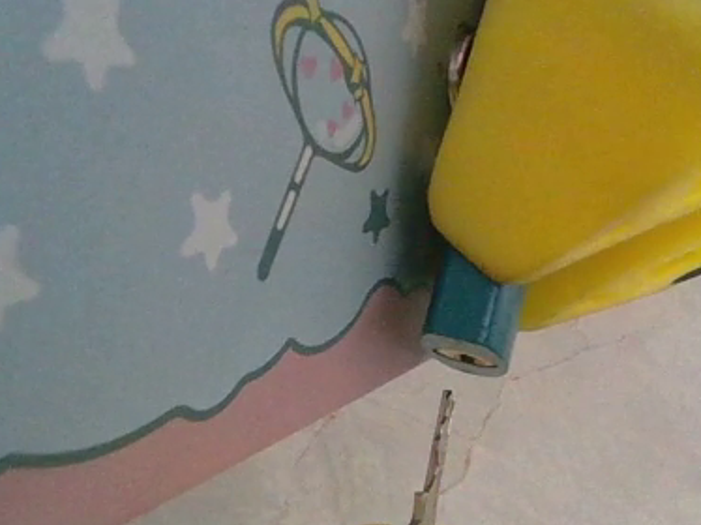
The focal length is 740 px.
Compare point (580, 452) with the padlock at pixel (469, 325): which one is closer to the camera? Return JSON.

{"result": "padlock at pixel (469, 325)"}

Compare point (323, 210) with point (576, 501): which one is closer to the camera? Return JSON.

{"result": "point (323, 210)"}

Compare point (192, 447) with point (576, 374): which one is closer to the camera? Return JSON.

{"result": "point (192, 447)"}

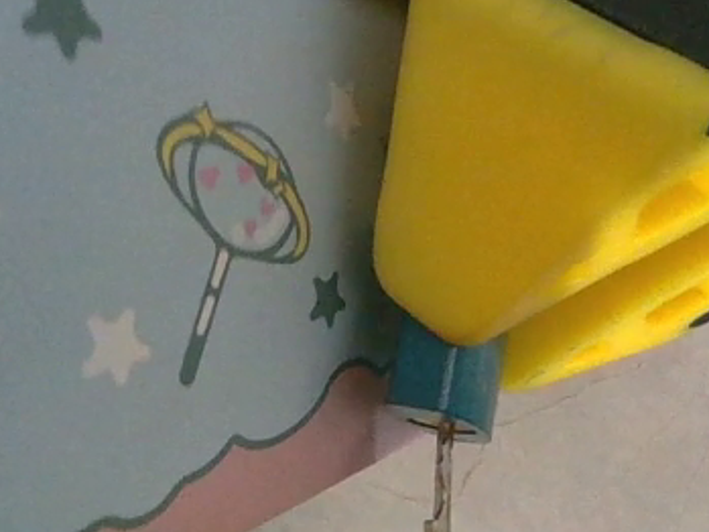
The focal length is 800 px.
Compare the pastel tin box at pixel (37, 317) with the padlock at pixel (445, 380): which one is closer to the camera? Return JSON.

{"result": "pastel tin box"}

Compare point (372, 502) with point (122, 242): which one is closer to the camera? Return JSON.

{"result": "point (122, 242)"}

Compare point (488, 449) with point (466, 51): which one is closer to the camera? Return JSON.

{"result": "point (466, 51)"}

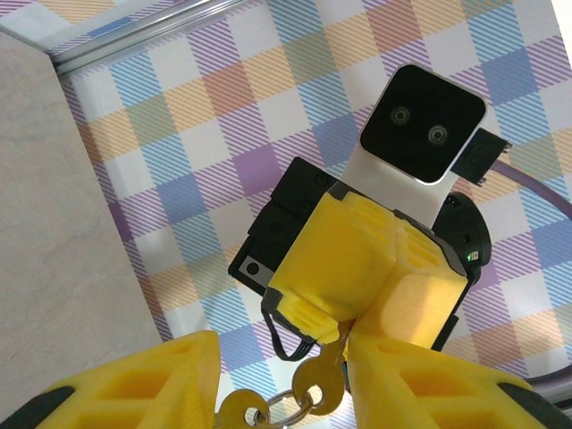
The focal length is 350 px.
Compare point (324, 326) with point (446, 65): which one is closer to the camera? Return JSON.

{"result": "point (324, 326)"}

Compare point (388, 375) with point (165, 75): which one is closer to the camera? Return JSON.

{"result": "point (388, 375)"}

Compare point (323, 103) with point (397, 107): which one is closer to the camera? Return JSON.

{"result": "point (397, 107)"}

